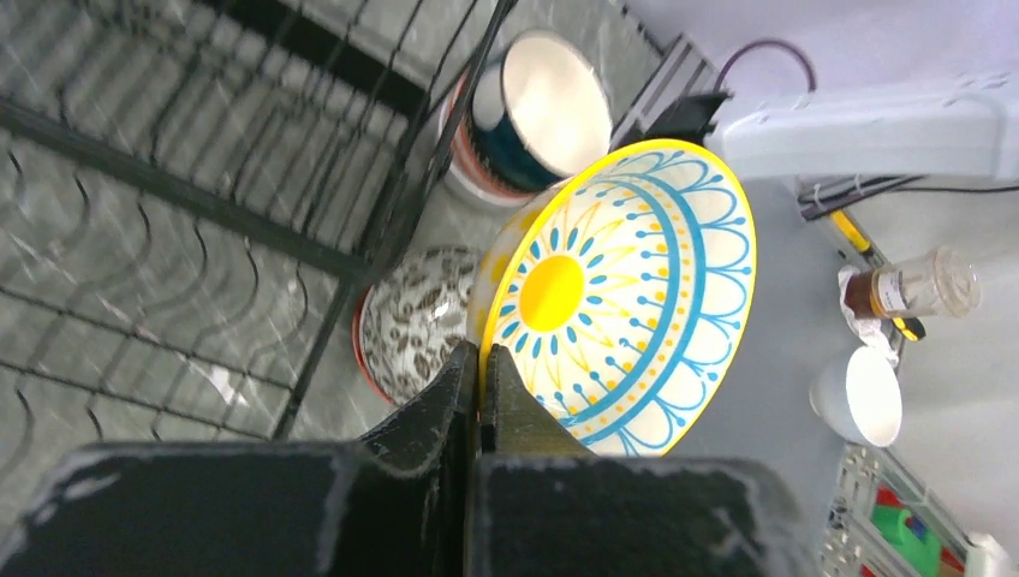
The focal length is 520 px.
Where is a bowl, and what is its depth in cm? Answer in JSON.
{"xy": [854, 391], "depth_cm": 60.4}
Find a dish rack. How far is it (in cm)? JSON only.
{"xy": [218, 171], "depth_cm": 38.3}
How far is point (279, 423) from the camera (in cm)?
36.3
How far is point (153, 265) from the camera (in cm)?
35.1
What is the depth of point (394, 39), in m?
0.478
